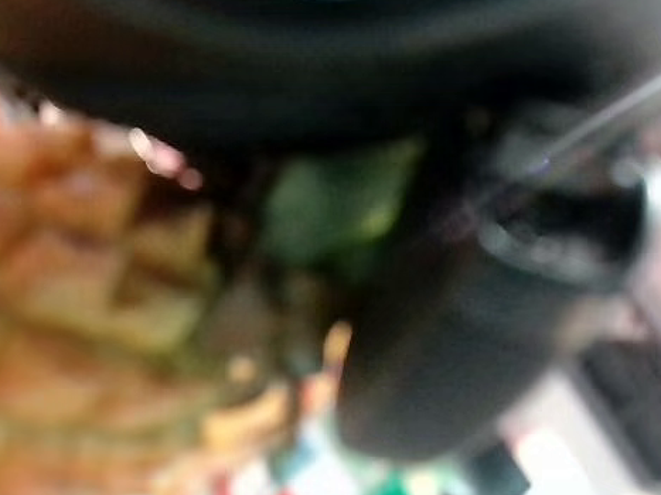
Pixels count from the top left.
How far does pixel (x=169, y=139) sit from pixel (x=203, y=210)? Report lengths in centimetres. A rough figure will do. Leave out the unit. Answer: 2
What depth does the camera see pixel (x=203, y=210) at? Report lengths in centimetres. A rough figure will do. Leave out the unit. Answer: 9
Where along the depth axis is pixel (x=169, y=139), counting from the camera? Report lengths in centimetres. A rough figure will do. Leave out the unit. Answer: 7
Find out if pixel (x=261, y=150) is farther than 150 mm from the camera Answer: no
